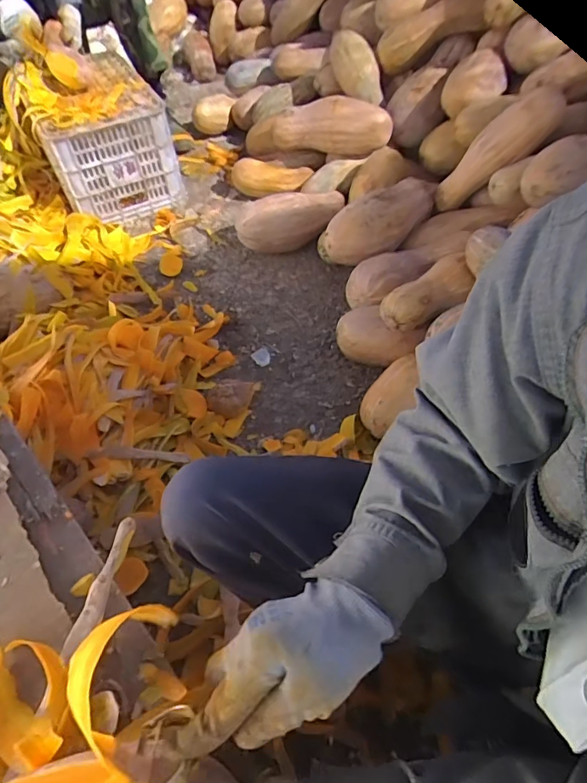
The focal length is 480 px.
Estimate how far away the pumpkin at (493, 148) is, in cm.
106.5
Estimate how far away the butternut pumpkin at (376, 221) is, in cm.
114.3
